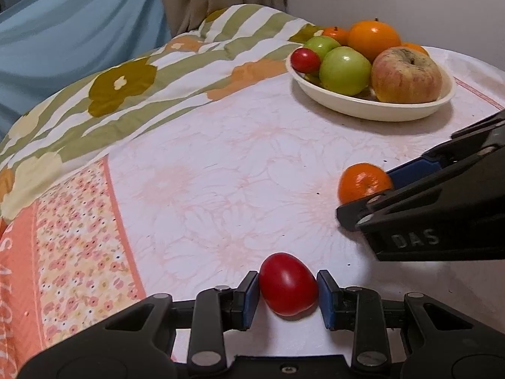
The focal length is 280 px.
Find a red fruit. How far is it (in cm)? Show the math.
Position in the image: (288, 286)
Endpoints: (272, 254), (301, 312)
Span in pixels = sqrt((301 - 272)^2 + (312 - 254)^2) = 65 px
True span ≈ 3.4 cm
Depth = focal length * true span / span in pixels = 280 * 3.4 / 65 = 14.6 cm
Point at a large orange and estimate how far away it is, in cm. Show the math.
Position in the image: (361, 179)
Endpoints: (338, 188), (385, 172)
Span in pixels = sqrt((385 - 338)^2 + (188 - 172)^2) = 50 px
True span ≈ 3.3 cm
Depth = focal length * true span / span in pixels = 280 * 3.3 / 50 = 18.5 cm
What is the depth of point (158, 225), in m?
0.202
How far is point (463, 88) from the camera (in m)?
0.314
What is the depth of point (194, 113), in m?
0.293
